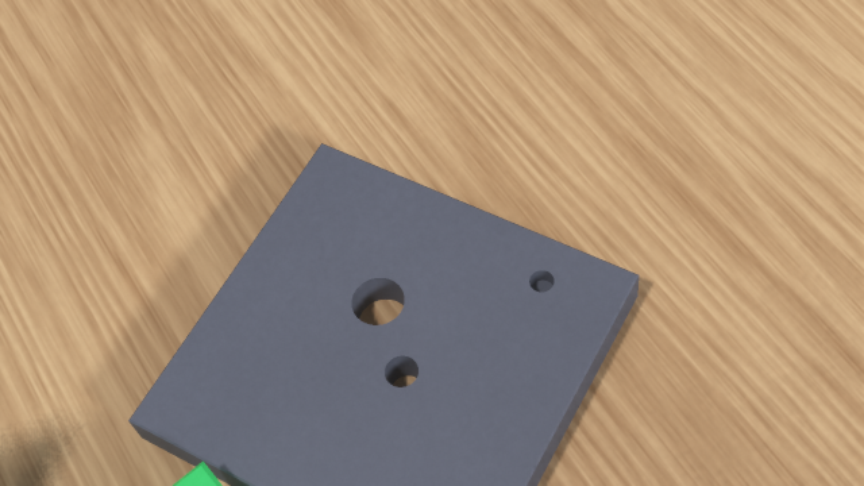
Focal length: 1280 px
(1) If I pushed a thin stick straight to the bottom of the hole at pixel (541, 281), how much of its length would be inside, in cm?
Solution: 0.5
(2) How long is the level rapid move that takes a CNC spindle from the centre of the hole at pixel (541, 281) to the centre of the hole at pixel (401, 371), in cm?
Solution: 4.2
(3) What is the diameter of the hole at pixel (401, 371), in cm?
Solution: 0.8
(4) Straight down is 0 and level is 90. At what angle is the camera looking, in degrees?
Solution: 31
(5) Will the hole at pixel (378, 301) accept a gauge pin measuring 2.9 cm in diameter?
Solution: No
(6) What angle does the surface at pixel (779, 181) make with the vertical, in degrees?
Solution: 90
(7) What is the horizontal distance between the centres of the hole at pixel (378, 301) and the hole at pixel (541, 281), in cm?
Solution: 4.1
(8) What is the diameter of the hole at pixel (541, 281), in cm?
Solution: 0.6
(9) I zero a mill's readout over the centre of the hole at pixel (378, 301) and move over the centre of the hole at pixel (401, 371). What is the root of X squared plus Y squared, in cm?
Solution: 2.1
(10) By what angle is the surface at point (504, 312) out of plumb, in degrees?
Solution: 90
